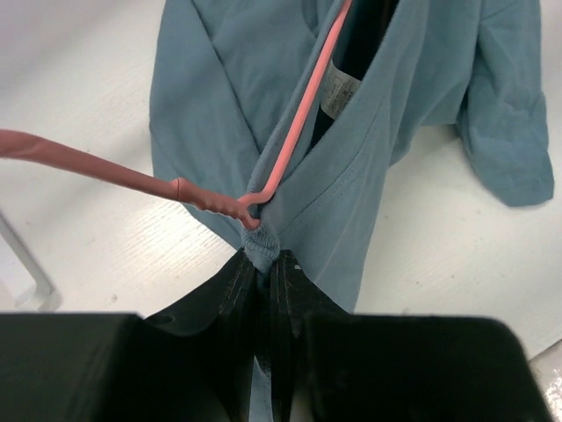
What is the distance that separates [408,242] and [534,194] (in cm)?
12.9

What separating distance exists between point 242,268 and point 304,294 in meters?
0.030

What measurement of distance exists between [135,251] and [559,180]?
0.452 m

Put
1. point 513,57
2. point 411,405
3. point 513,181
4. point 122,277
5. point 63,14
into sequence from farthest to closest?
point 63,14 → point 122,277 → point 513,181 → point 513,57 → point 411,405

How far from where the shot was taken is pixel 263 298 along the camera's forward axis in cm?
11.8

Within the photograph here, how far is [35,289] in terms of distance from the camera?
363 mm

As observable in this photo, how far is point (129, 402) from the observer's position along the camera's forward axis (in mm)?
34

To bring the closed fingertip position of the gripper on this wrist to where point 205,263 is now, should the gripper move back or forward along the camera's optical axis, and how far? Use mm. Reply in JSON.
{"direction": "forward", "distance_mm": 221}

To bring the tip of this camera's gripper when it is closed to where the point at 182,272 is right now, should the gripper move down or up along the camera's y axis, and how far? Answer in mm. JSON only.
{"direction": "down", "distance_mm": 44}

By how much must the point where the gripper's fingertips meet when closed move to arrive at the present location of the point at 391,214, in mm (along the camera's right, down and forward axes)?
(124, -18, 209)

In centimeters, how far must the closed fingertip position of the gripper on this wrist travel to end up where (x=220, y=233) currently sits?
22.5

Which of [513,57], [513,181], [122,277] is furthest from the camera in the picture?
[122,277]

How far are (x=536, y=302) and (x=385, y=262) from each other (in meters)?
0.153

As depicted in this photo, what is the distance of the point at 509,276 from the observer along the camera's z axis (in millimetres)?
342

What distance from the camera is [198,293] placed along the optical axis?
9.2 centimetres

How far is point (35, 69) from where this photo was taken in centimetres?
41.0

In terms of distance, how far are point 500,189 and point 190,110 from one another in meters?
0.327

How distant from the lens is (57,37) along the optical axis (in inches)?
16.22

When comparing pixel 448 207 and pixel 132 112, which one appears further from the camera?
pixel 132 112

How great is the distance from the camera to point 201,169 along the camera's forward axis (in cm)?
35.6

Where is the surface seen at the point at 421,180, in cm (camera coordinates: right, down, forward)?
(15.0, -3.7, 35.8)

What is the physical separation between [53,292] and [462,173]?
1.524 ft

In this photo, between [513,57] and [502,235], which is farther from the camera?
[502,235]

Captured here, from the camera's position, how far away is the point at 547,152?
1.056ft

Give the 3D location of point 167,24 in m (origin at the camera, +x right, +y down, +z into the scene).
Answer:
(-0.125, -0.218, 0.386)

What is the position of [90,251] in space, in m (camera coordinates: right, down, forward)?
(-0.211, 0.040, 0.383)

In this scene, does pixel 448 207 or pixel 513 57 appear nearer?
pixel 513 57
